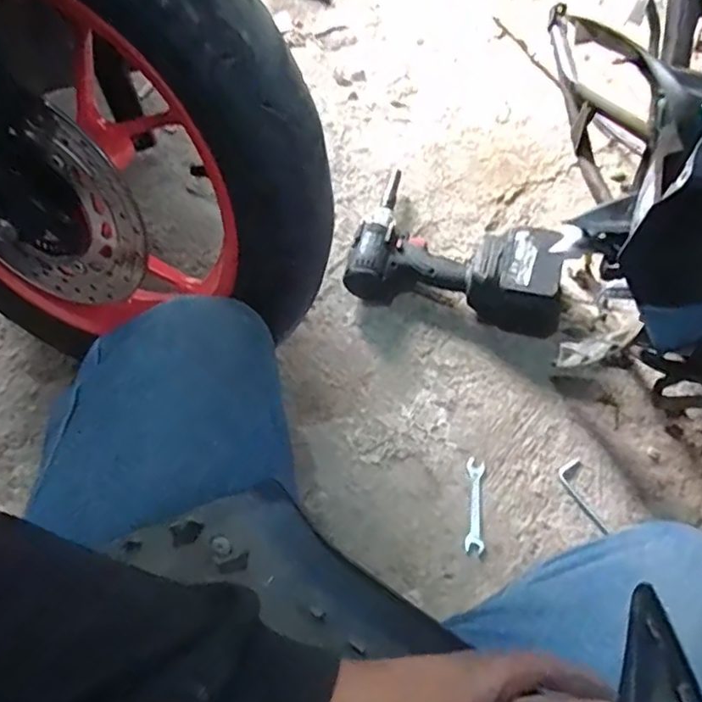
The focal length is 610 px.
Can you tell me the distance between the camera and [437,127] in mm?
958

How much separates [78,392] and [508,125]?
75.5 centimetres

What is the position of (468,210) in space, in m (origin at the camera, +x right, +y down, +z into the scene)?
(0.168, -0.200, 0.882)

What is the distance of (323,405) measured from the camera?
0.749m

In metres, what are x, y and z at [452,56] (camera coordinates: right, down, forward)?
(0.171, -0.498, 1.048)

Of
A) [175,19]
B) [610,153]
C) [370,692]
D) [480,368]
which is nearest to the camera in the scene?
[370,692]

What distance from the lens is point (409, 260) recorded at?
2.577 feet

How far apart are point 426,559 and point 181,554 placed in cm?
36.3

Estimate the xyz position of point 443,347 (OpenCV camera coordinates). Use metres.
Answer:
(0.118, -0.004, 0.777)

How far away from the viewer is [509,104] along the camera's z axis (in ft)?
3.184

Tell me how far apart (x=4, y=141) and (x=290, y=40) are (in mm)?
682

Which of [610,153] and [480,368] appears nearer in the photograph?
[480,368]

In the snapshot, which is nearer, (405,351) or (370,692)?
(370,692)

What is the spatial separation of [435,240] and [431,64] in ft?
1.233

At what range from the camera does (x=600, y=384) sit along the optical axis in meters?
0.735

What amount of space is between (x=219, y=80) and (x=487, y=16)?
32.26 inches

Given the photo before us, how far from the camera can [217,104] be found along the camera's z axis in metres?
0.468

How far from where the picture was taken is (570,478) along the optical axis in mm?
685

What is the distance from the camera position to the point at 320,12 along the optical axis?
1.125m

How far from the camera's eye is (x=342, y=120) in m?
0.986

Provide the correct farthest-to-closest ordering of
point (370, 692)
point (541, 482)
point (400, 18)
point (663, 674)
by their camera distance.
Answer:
point (400, 18) > point (541, 482) > point (663, 674) > point (370, 692)

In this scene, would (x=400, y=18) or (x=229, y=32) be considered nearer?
(x=229, y=32)

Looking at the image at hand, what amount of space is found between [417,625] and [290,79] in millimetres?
397
